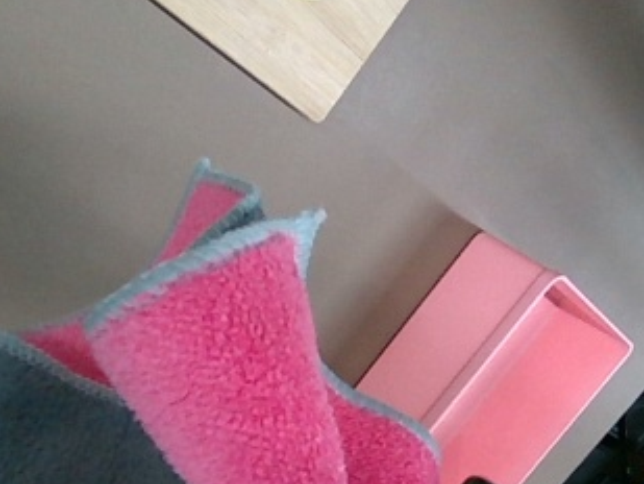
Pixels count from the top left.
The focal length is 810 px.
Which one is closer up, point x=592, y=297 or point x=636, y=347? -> point x=592, y=297
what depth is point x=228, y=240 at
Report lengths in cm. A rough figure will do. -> 16 cm
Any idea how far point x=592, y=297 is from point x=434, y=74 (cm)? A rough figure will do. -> 47 cm
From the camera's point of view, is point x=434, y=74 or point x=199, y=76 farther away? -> point x=434, y=74
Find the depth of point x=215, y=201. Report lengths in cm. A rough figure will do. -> 21 cm
